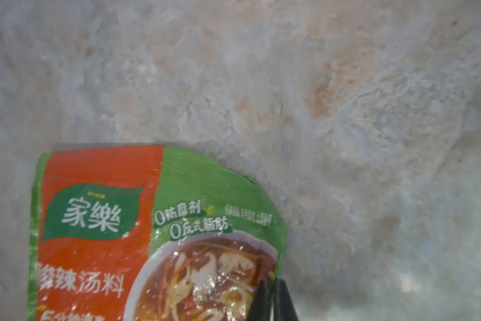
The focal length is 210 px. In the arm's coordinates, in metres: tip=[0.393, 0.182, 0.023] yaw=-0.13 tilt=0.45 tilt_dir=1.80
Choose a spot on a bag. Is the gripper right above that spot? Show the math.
Bag: at (158, 235)
Going straight down, the gripper lands at: (271, 283)
Offset right in the image ~ -0.043 m
Offset up in the image ~ 0.027 m
Image right, in the arm's axes = (cos(yaw), sin(yaw)) = (cos(-0.13), sin(-0.13)) = (0.992, -0.130)
Image up, in the arm's axes = (-sin(yaw), cos(yaw)) = (0.130, 0.992)
Move = offset right * image right + offset up * image up = -0.043 * (0.992, -0.130) + 0.027 * (0.130, 0.992) = (-0.039, 0.032) m
Goal = tip + move = (0.393, 0.182) + (-0.039, 0.032) = (0.354, 0.214) m
Distance to move = sqrt((-0.039)**2 + 0.032**2) = 0.050 m
Lined up (within 0.02 m)? 0.050 >= 0.02, so no
